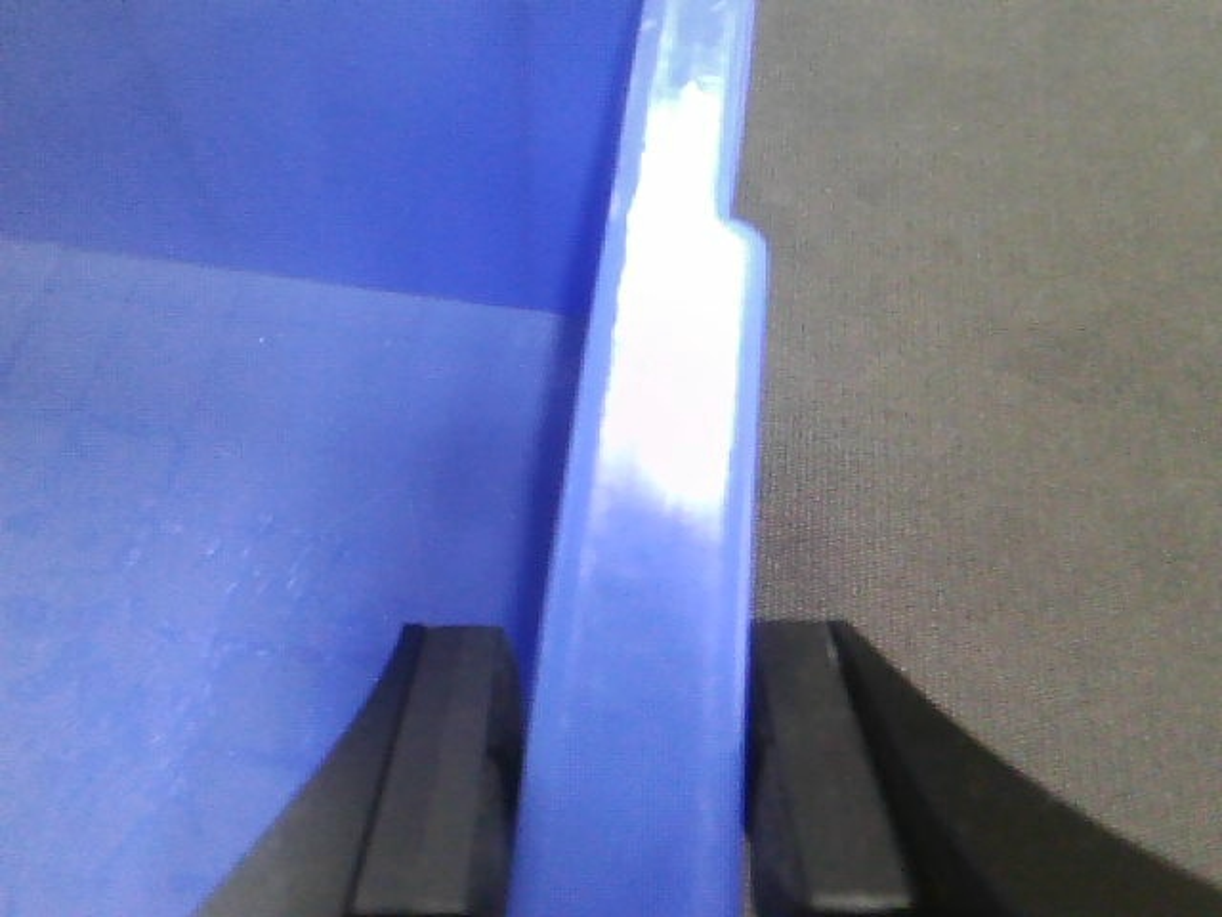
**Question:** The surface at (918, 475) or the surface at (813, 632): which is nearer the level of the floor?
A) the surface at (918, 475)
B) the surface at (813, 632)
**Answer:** A)

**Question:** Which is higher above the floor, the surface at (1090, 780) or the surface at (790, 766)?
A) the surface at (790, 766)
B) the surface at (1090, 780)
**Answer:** A)

